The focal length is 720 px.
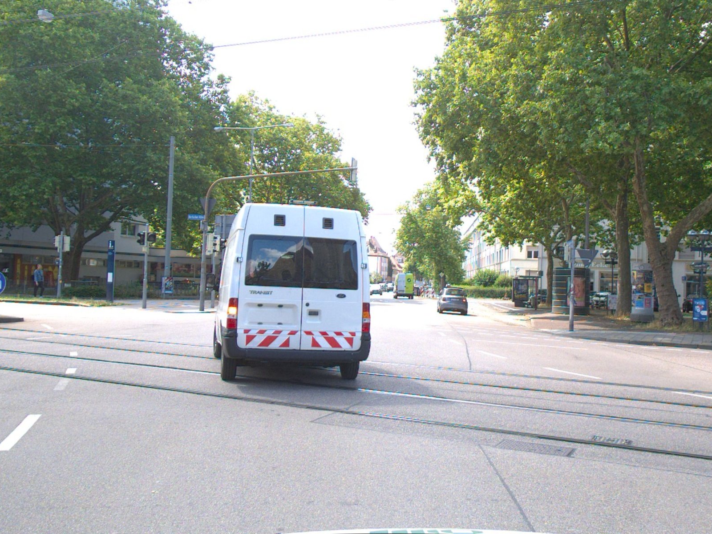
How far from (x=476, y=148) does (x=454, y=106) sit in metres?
6.12

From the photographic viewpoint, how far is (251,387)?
920 cm

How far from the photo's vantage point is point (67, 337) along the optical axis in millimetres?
15702

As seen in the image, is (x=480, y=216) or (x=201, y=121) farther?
(x=480, y=216)

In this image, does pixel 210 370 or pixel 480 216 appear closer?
pixel 210 370

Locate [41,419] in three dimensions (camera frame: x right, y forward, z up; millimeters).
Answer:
(-3140, 7348, -1452)

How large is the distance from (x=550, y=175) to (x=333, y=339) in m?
37.5

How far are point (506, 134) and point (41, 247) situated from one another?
46.9 metres

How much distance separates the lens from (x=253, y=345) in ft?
29.5

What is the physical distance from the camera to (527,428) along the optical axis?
7.13 meters

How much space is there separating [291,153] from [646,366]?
5789cm

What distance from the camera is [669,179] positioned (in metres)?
38.0

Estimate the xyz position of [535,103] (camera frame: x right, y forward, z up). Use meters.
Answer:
(6.41, 25.42, 5.57)

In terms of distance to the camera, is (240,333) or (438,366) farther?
(438,366)

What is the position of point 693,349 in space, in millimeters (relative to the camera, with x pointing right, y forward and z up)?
(9270, 19370, -2166)

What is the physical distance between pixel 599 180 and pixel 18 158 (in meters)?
33.4

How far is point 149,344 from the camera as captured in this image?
14.7 meters

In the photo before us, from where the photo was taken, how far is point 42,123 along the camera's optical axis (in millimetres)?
41440

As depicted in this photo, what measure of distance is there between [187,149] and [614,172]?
102 ft

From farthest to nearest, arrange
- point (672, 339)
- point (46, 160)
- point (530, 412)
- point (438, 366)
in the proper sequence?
1. point (46, 160)
2. point (672, 339)
3. point (438, 366)
4. point (530, 412)

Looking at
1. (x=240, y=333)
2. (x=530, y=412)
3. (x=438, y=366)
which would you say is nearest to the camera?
(x=530, y=412)

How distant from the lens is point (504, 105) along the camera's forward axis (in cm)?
2780

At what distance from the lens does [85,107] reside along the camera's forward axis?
144 ft
